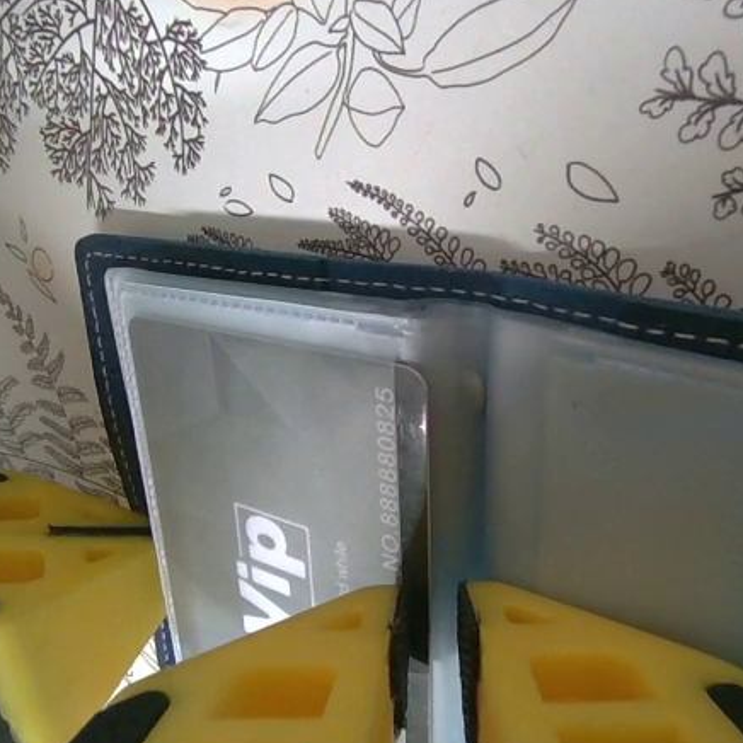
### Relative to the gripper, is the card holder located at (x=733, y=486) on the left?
No.

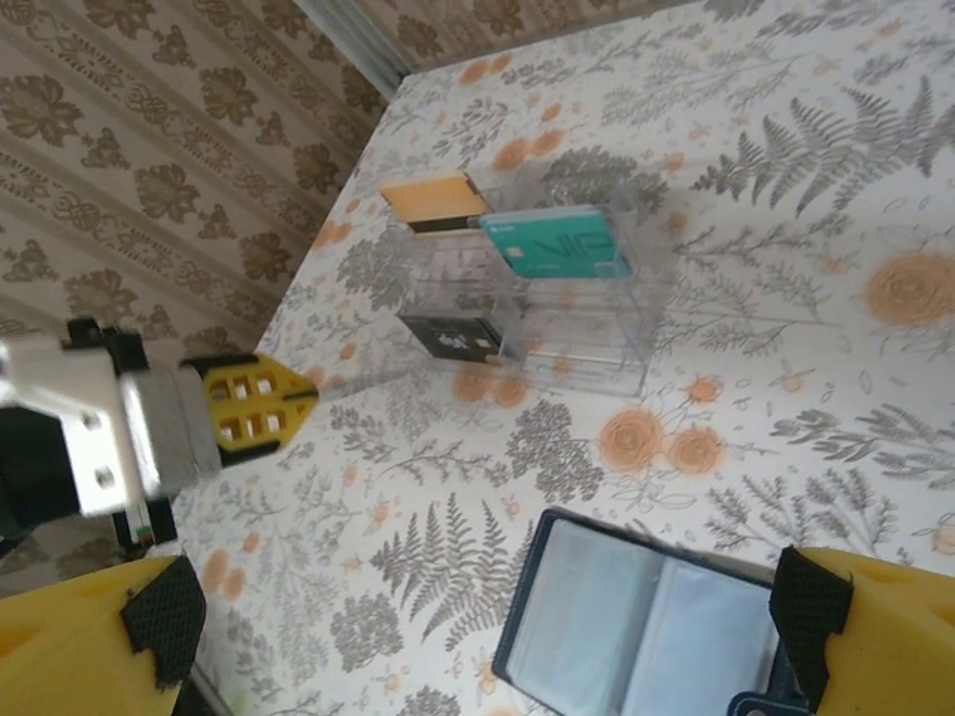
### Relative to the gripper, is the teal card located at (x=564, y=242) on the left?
No.

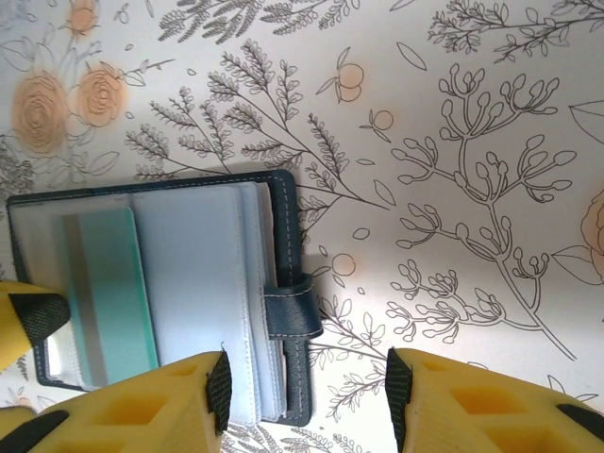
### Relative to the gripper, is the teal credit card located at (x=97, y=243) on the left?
Yes.

